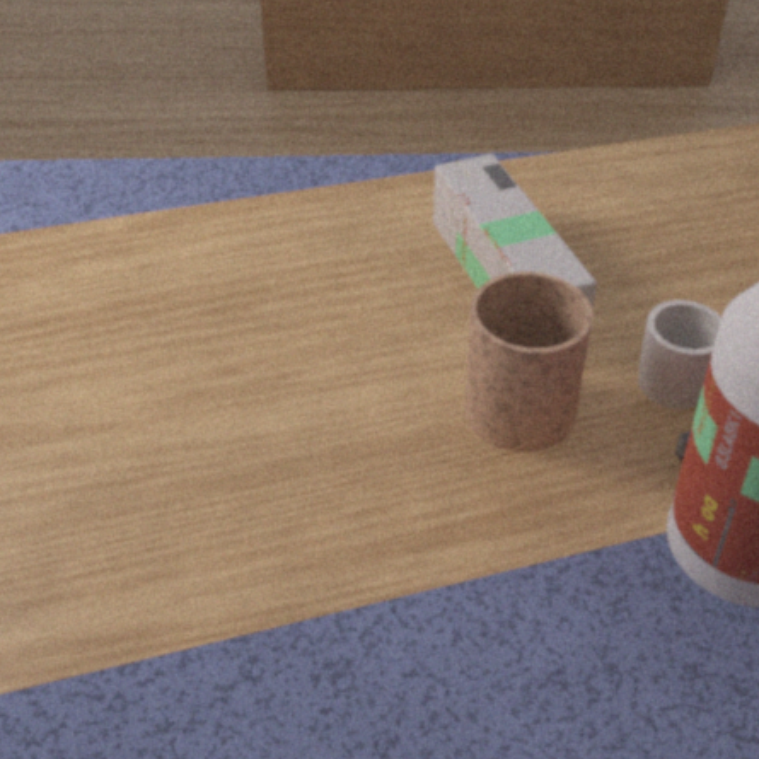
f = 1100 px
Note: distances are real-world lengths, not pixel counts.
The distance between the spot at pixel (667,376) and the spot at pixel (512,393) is 81 millimetres.
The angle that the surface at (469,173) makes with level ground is 0°.
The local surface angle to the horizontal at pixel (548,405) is 90°.
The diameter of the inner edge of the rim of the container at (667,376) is 31 millimetres.
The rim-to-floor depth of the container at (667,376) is 32 millimetres.
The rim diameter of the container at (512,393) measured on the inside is 48 millimetres.
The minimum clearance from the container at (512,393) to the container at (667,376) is 33 millimetres.
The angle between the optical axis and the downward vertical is 45°.
